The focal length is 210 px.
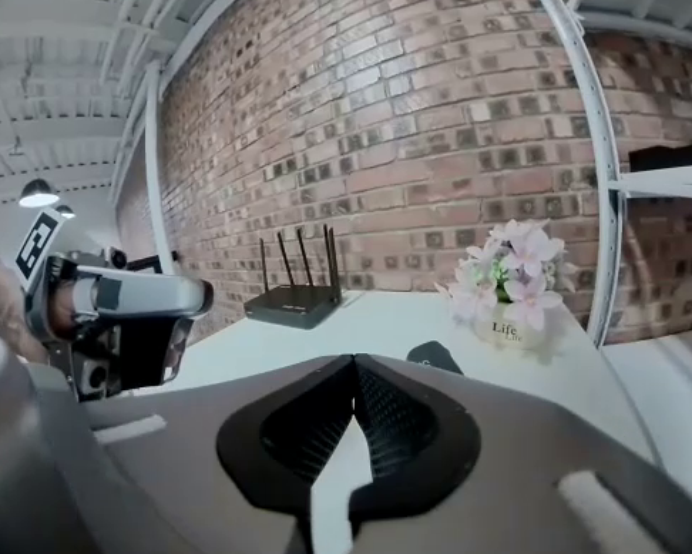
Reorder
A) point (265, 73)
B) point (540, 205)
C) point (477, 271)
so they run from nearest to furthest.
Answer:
point (477, 271)
point (540, 205)
point (265, 73)

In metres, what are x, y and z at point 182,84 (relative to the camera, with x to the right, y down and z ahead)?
(-1.144, -1.269, 0.917)

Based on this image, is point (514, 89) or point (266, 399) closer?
point (266, 399)

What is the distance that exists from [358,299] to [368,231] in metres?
0.200

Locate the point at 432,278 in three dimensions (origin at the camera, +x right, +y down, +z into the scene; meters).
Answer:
(0.233, 0.007, 0.559)

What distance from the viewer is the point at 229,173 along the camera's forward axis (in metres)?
0.858

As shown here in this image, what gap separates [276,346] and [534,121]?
0.767 m

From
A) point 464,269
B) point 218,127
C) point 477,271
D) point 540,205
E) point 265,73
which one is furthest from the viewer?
point 218,127

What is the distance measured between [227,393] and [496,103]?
2.111 feet

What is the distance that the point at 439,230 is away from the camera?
50.9cm

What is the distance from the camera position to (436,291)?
56.4 centimetres

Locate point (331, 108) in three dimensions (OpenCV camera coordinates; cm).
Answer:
(-4.9, -50.9, 53.8)

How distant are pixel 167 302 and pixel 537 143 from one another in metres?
0.660

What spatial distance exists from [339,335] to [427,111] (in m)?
0.575

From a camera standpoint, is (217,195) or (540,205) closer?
(540,205)

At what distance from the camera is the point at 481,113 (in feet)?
1.186

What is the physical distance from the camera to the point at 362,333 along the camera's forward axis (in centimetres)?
44.8

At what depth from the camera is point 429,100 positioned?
407 mm

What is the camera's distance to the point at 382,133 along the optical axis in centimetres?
49.5

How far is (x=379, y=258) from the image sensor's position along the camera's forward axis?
2.035 feet

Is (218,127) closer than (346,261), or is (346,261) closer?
(346,261)

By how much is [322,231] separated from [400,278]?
29.4 centimetres

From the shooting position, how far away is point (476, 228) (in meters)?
0.462
